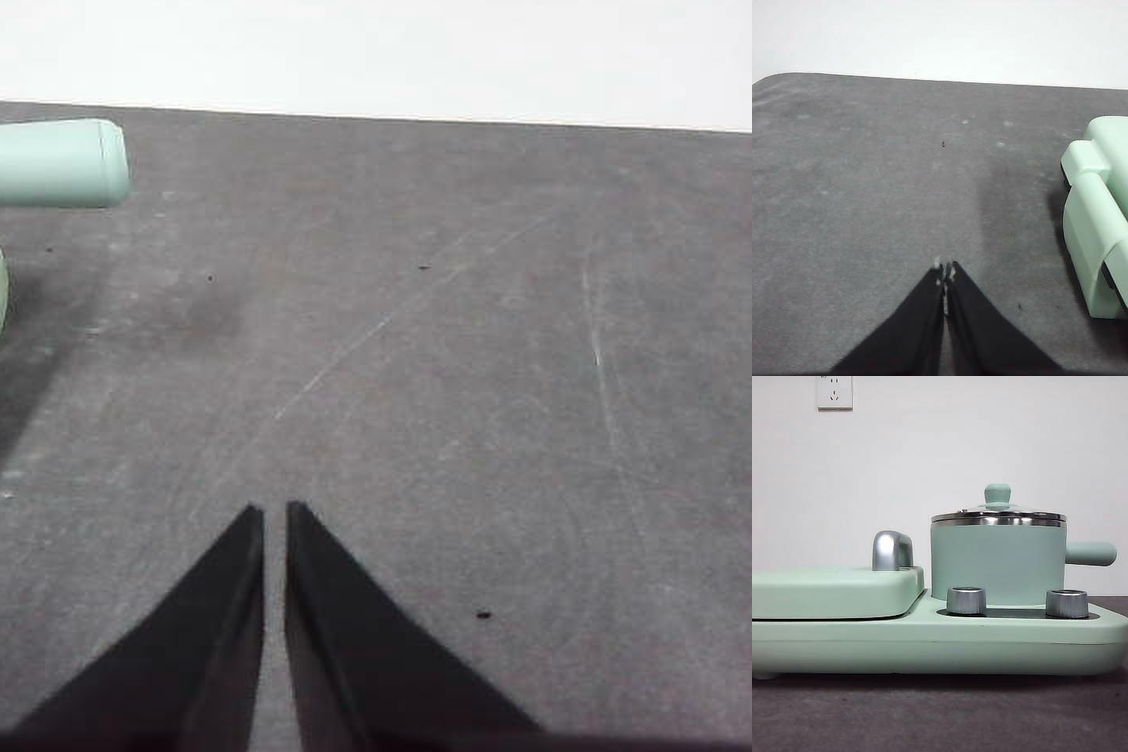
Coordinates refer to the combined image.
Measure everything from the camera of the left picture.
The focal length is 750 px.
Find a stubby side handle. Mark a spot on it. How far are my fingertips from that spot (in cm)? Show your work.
Where the fingertips would meet: pixel (278, 529), depth ≈ 12.3 cm
Stubby side handle: pixel (11, 166), depth ≈ 26.3 cm
Ahead = object depth − fingertip depth = 26.3 − 12.3 = 14.0 cm
Right of the fingertips ≈ -9.2 cm
Down from the fingertips ≈ -9.4 cm
Straight-line distance = √(ahead² + right² + down²) = √(14.0² + (-9.2)² + (-9.4)²) = 19.2 cm
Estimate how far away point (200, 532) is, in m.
0.27
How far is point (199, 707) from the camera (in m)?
0.07
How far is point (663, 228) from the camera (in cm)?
50.9
